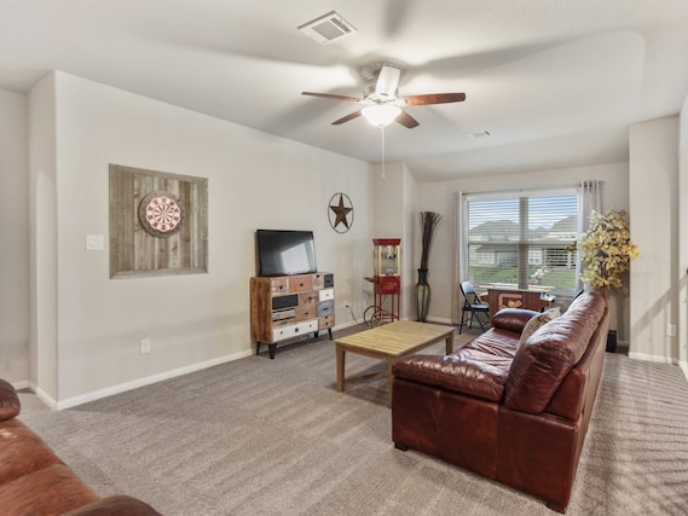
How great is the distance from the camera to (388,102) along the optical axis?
2993mm

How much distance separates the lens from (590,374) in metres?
2.05

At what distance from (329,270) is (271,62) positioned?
10.5 feet

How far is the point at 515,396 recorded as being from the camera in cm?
194

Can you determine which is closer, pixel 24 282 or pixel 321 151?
pixel 24 282

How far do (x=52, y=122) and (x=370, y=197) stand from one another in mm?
4329

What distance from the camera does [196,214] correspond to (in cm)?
404

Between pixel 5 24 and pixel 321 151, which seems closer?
pixel 5 24

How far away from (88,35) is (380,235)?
4.62m

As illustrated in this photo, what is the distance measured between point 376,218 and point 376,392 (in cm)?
362

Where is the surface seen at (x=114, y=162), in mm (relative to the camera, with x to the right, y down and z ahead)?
(-1973, -821, 3445)

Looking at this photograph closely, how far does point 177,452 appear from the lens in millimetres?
2467

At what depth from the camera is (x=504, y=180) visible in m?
5.93

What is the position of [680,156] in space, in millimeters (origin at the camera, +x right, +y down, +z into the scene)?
(3334, -1007, 3877)

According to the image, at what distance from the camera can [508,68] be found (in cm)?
297

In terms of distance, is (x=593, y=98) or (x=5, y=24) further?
(x=593, y=98)

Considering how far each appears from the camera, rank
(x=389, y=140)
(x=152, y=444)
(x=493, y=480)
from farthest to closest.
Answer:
(x=389, y=140)
(x=152, y=444)
(x=493, y=480)

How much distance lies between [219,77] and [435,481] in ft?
10.6

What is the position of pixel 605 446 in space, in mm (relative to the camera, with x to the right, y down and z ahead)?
(1636, 1181, 2457)

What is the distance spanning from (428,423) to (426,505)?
0.44 m

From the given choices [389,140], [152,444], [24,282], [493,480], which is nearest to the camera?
[493,480]

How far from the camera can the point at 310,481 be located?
215 cm

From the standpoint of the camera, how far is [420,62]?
2.89 meters
